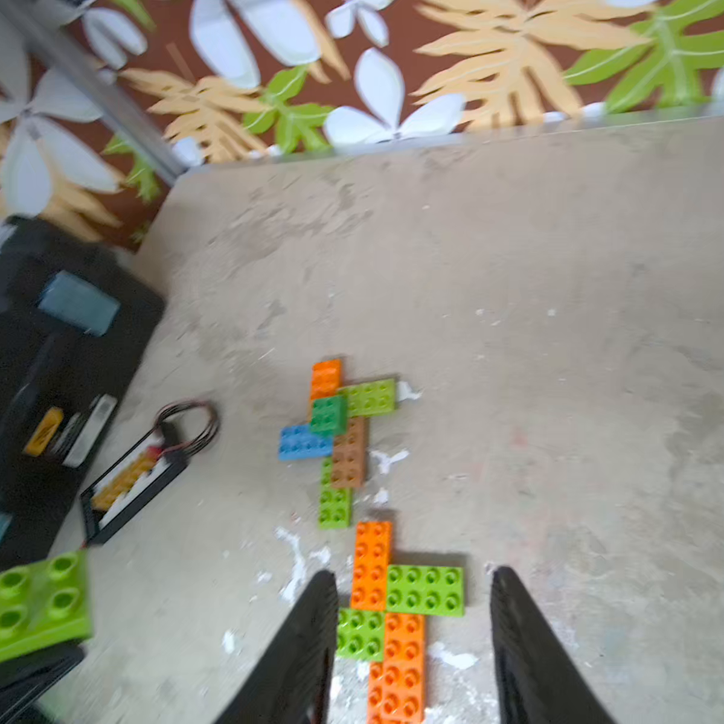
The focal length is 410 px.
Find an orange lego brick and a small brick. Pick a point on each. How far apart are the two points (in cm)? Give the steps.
Orange lego brick: at (374, 534), depth ≈ 35.6 cm
Small brick: at (426, 589), depth ≈ 32.4 cm
Offset in the image plane ≈ 5.3 cm
Depth offset = 35.6 − 32.4 = 3.2 cm
Straight-line distance = √(offset in the image plane² + depth offset²) = √(5.3² + 3.2²) = 6.2 cm
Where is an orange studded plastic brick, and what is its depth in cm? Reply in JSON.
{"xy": [402, 680], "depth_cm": 30.7}
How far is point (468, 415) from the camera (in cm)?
38.8
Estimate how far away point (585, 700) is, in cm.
6.0
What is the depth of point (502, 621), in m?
0.083
